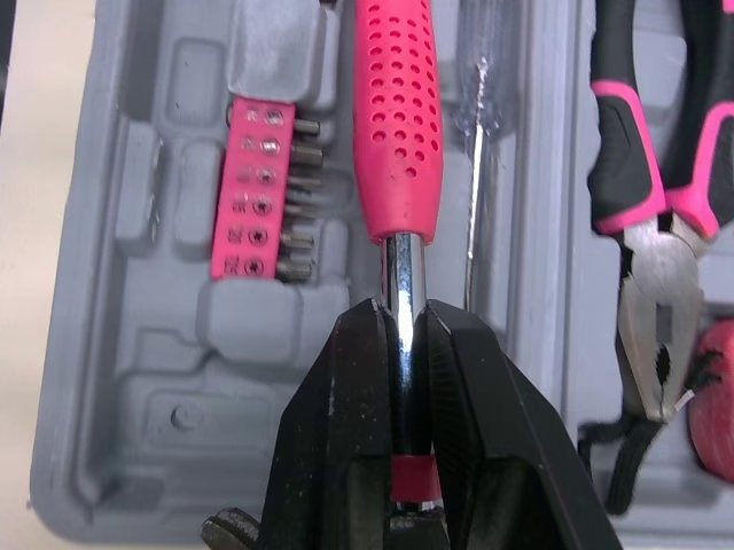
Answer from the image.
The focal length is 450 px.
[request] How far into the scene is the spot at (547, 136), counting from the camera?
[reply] The depth is 12.5 cm.
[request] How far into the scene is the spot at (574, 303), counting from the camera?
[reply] The depth is 12.5 cm.
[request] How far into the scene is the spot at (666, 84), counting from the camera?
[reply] The depth is 14.5 cm.
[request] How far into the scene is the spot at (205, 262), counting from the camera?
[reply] The depth is 11.4 cm.
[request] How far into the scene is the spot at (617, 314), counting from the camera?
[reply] The depth is 13.2 cm.
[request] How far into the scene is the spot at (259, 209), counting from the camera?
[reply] The depth is 11.2 cm.
